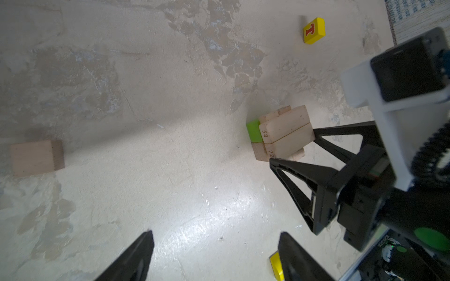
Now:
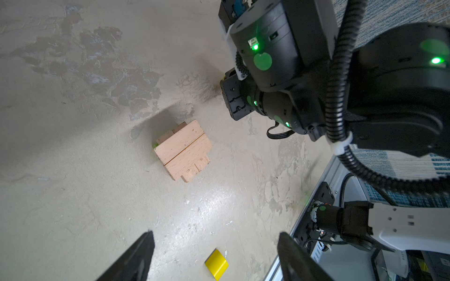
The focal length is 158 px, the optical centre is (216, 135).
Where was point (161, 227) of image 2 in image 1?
[239, 206]
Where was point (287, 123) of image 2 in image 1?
moved
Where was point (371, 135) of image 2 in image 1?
moved
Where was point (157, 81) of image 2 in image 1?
[261, 60]
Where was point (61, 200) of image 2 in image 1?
[169, 150]
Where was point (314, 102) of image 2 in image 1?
moved
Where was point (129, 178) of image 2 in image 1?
[222, 148]
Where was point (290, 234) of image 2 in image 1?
[356, 265]
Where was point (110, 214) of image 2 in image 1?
[202, 176]
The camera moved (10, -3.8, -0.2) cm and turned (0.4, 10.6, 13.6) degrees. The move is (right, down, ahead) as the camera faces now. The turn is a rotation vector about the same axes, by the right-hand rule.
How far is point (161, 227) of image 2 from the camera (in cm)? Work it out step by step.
Same point in image 1: (239, 206)
Lens distortion: small, but non-square pixels can throw off triangulation
Estimated depth ≈ 24.9 cm
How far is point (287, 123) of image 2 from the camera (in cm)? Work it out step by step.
Same point in image 1: it moved, so can't triangulate
Estimated depth ≈ 16.8 cm
